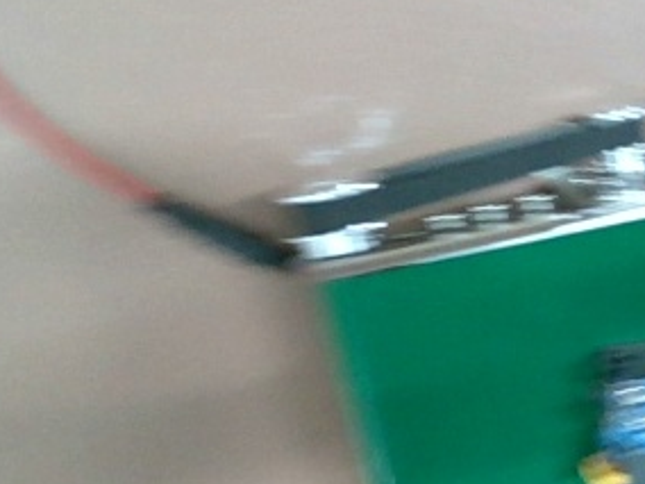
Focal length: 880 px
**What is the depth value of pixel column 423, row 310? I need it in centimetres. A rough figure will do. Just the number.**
28

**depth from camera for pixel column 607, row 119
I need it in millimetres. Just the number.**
288

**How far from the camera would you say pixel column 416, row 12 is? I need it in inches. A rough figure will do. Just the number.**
12

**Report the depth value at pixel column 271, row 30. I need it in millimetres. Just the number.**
322

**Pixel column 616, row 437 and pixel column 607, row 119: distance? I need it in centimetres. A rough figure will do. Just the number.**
11

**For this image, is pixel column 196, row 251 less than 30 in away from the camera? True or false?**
true

